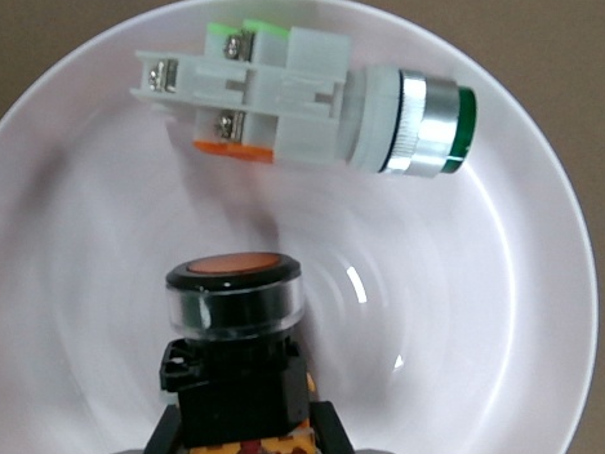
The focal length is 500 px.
Prompt: From the camera, how far is the pale pink plate near (39, 319)? Tell me briefly.
Response: Maybe 14.9cm.

Prompt: What's the camera's distance to the orange switch near (235, 319)? Tell me briefly.
Response: Maybe 11.5cm.

Prompt: What is the distance between the camera and the surface at (148, 136)? Tell me briefly.
Response: It's 14.6cm away.

